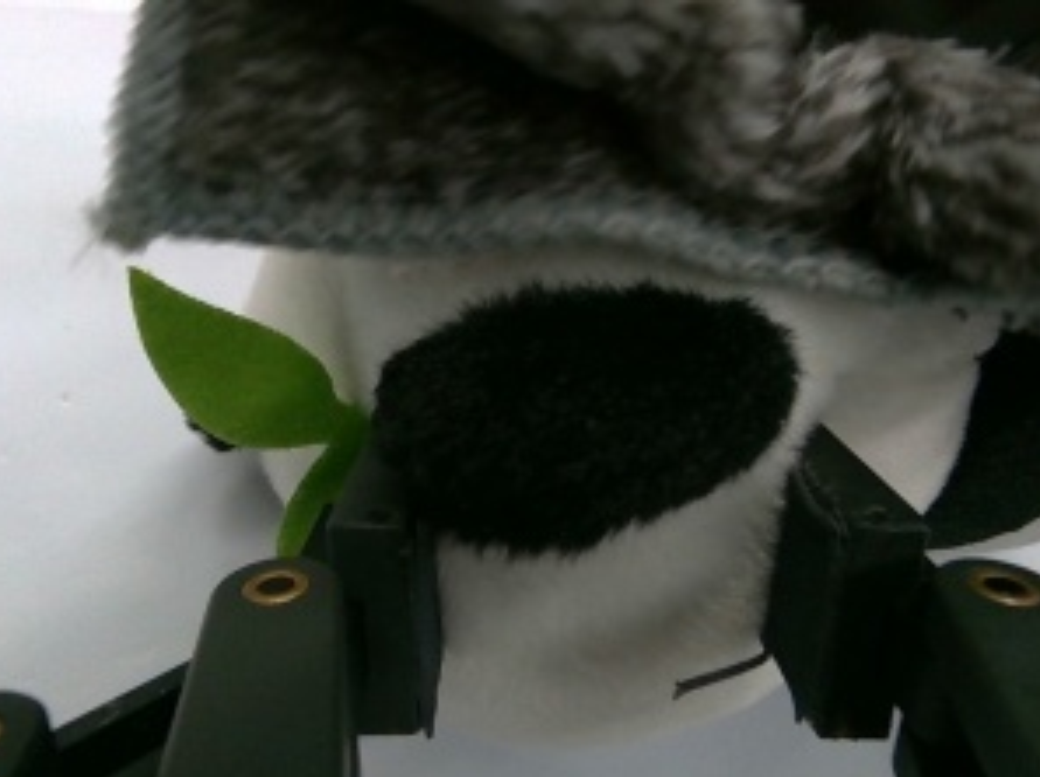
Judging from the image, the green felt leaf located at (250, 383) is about 0.027 metres long.
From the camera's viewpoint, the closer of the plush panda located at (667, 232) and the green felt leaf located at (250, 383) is the plush panda.
